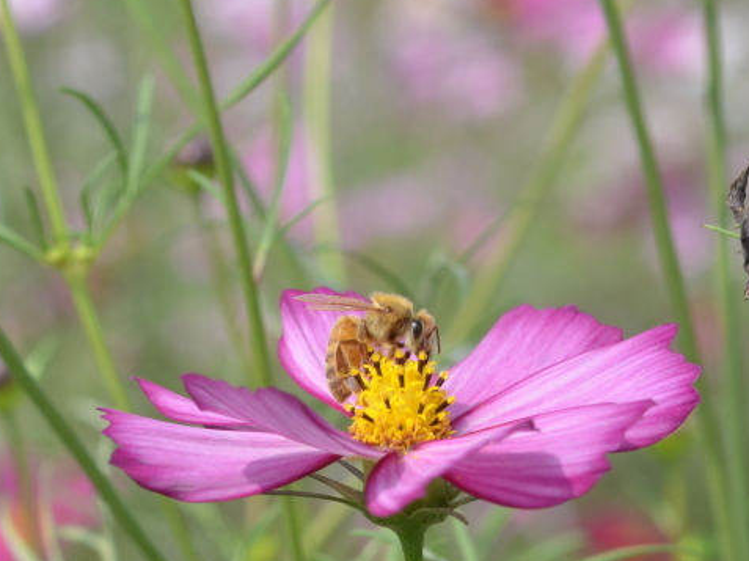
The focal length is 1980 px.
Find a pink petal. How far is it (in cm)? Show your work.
Pixel: (600, 387)
Edge pixels: (453, 412), (701, 370)
Size in pixels = √((701 − 453)² + (412 − 370)²) = 252 px
True size ≈ 3.1 cm
Distance from the camera = focal length × true size ÷ size in pixels = 1980 × 3.1 ÷ 252 = 24.4 cm
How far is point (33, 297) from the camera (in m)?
0.747
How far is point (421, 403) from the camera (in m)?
0.265
